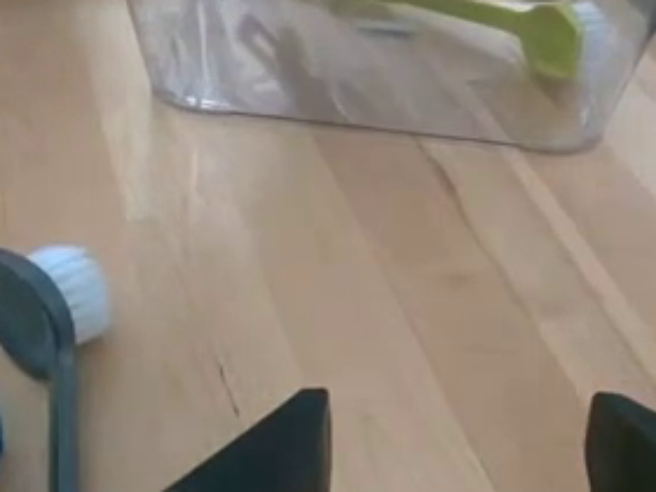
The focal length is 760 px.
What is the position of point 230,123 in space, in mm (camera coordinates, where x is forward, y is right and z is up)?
(384, -47, 60)

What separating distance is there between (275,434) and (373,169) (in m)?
0.28

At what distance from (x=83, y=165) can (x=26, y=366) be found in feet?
0.37

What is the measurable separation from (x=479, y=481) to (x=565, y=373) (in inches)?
2.32

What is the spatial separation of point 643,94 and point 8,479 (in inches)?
14.09

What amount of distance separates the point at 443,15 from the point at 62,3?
9.35 inches

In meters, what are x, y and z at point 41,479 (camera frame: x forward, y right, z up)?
(0.250, -0.093, -0.076)

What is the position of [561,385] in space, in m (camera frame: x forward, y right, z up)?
(0.276, 0.088, -0.052)

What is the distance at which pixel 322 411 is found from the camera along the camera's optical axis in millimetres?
97

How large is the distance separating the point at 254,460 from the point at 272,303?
224 millimetres

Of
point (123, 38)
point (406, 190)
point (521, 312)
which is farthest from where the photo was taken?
point (123, 38)

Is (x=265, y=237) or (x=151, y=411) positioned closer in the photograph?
(x=151, y=411)

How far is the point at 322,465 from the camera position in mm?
93

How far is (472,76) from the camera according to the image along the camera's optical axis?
349 mm

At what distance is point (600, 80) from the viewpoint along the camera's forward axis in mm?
342

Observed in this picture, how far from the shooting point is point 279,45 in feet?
1.17

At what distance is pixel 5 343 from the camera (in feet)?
0.93

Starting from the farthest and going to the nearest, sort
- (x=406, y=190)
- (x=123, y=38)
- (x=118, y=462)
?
1. (x=123, y=38)
2. (x=406, y=190)
3. (x=118, y=462)

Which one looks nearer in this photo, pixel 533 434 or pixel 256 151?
pixel 533 434

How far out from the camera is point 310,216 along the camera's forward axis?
0.34 meters

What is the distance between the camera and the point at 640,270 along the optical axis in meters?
0.32

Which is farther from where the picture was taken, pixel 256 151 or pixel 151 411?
pixel 256 151

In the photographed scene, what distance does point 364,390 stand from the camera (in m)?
0.27
